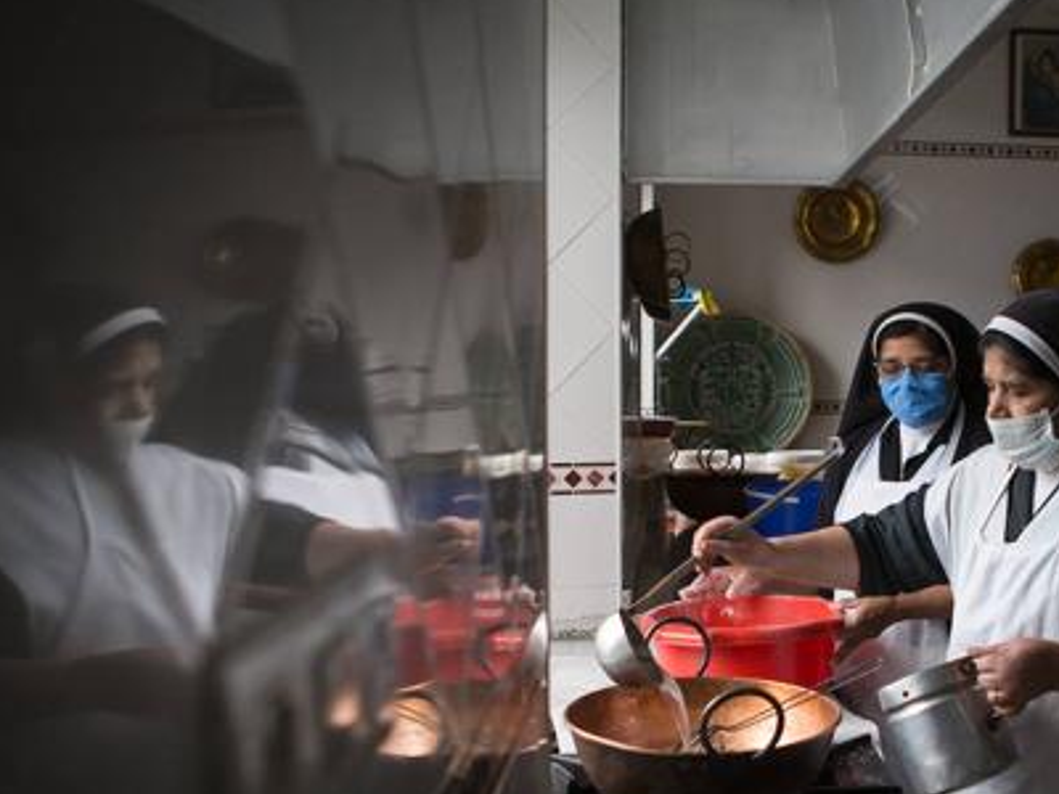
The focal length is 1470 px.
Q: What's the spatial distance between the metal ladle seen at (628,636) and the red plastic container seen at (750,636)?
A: 0.4 metres
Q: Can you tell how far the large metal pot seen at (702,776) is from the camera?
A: 2.1 metres
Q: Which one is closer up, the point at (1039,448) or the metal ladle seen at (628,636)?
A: the metal ladle seen at (628,636)
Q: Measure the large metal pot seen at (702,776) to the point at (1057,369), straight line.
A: 1.1 metres
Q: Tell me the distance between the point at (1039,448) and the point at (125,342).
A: 2.2 metres
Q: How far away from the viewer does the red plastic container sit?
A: 2.7 metres
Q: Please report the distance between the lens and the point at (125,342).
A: 0.9 metres
